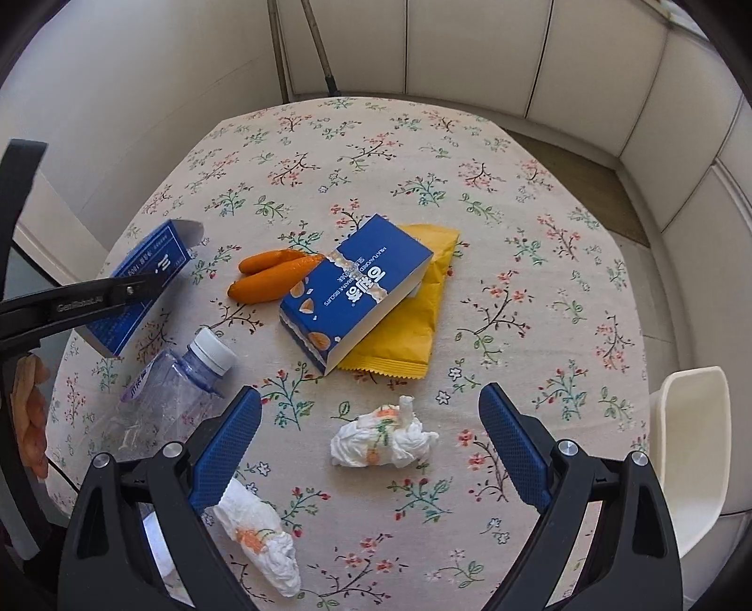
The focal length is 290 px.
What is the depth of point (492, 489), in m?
0.149
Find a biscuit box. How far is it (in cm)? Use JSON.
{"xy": [330, 310], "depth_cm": 18.0}
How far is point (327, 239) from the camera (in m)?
0.239
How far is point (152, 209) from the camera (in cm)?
28.2
